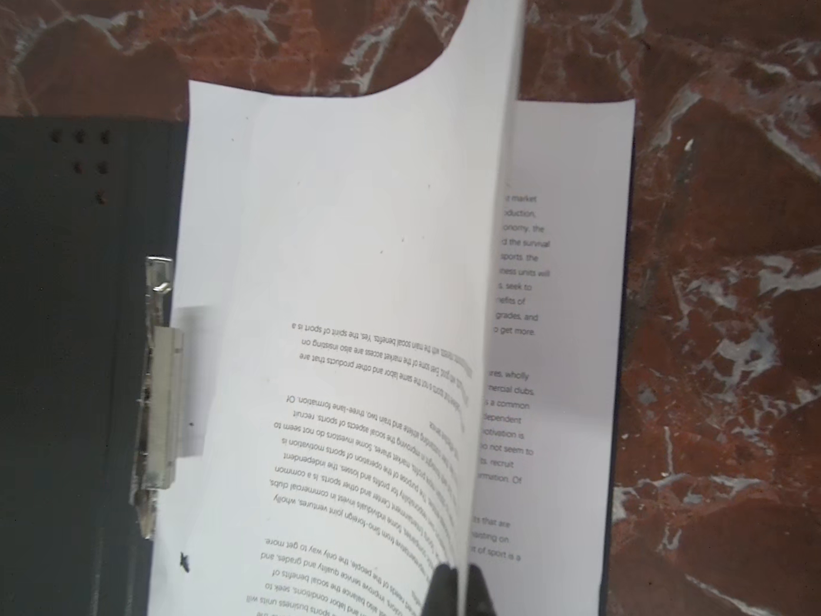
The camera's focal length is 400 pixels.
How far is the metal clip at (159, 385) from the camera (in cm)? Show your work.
True span: about 13.0 cm
Opposite edges: (150, 537), (168, 259)
Apparent span = sqrt((168 - 150)^2 + (537 - 259)^2) = 279 px
Depth = focal length * true span / apparent span = 400 * 13.0 / 279 = 18.6 cm
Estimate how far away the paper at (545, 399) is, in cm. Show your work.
True span: about 5.8 cm
Opposite edges: (486, 395), (614, 405)
Apparent span = sqrt((614 - 486)^2 + (405 - 395)^2) = 128 px
Depth = focal length * true span / apparent span = 400 * 5.8 / 128 = 18.1 cm
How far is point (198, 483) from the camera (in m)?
0.197
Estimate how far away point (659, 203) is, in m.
0.184
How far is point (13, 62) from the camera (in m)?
0.219
